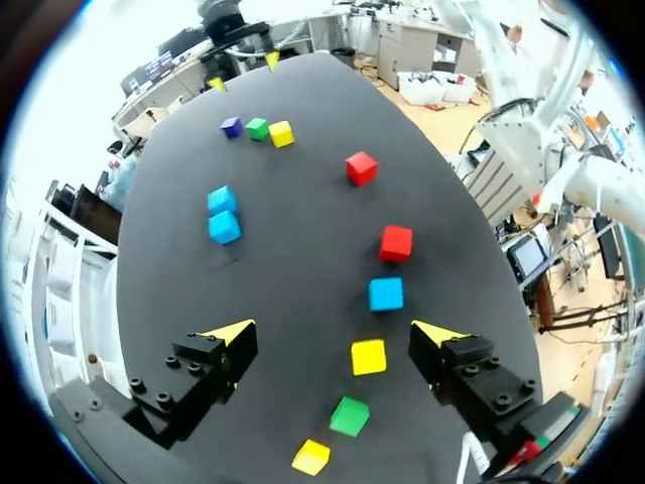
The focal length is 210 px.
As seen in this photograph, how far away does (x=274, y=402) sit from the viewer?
0.194 meters

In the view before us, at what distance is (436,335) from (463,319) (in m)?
0.176

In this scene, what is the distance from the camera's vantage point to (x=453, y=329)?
208mm

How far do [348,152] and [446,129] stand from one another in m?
1.579

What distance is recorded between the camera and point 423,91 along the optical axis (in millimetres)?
1331

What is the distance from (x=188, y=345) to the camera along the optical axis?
0.062 metres

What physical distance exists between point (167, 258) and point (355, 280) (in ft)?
0.989

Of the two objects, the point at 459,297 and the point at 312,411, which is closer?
the point at 312,411

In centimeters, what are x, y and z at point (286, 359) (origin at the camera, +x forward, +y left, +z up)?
(21.4, 5.2, -12.8)

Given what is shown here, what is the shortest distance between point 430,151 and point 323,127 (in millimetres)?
193

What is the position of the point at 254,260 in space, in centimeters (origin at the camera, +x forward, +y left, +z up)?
(25.9, 10.0, -1.8)

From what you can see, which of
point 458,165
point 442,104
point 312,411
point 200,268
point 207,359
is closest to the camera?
point 207,359

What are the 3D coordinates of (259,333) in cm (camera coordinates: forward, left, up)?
(22.6, 8.6, -10.2)

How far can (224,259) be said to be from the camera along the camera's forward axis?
264 mm

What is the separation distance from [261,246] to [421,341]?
22.8 centimetres

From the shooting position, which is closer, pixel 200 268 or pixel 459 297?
pixel 459 297

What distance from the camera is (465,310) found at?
0.214 m

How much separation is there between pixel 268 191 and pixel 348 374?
0.873 ft

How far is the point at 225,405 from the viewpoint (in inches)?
7.54

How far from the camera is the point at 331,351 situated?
214 millimetres

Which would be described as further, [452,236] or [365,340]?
[452,236]

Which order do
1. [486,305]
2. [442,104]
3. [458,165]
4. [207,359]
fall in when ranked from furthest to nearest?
[442,104] → [458,165] → [486,305] → [207,359]

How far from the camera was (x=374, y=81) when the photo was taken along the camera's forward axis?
5.474ft
